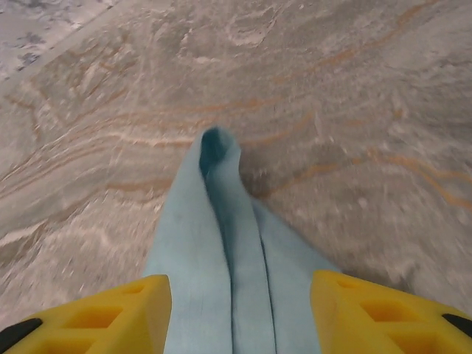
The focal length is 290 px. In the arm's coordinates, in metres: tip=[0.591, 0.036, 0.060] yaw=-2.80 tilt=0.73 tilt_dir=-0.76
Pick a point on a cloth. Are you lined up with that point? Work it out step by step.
Cloth: pixel (238, 267)
Going straight down, the gripper lands at: (267, 274)
Error right in the image ≈ -0.012 m
Error up in the image ≈ 0.003 m
Image right, in the arm's axes = (cos(yaw), sin(yaw)) = (cos(-2.80), sin(-2.80)) = (-0.942, -0.335)
Image up, in the arm's axes = (-sin(yaw), cos(yaw)) = (0.335, -0.942)
Move = error right × image right + error up × image up = -0.012 × (-0.942, -0.335) + 0.003 × (0.335, -0.942) = (0.012, 0.001) m
Goal = tip + move = (0.591, 0.036) + (0.012, 0.001) = (0.603, 0.037) m
Distance to move = √(0.012² + 0.001²) = 0.012 m
Lined up (within 0.02 m)? 0.012 < 0.02, so yes
